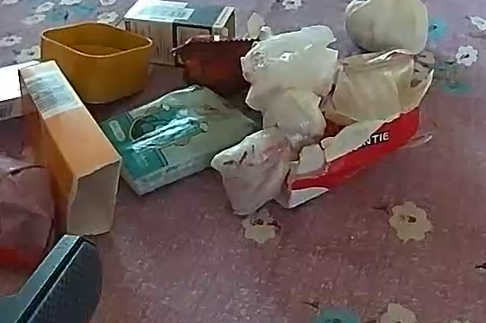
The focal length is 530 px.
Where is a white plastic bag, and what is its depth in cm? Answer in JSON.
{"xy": [386, 19], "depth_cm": 38.8}
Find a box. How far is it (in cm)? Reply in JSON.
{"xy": [65, 136], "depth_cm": 23.3}
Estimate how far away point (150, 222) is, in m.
0.252
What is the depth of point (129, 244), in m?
0.239
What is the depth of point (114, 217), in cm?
25.2
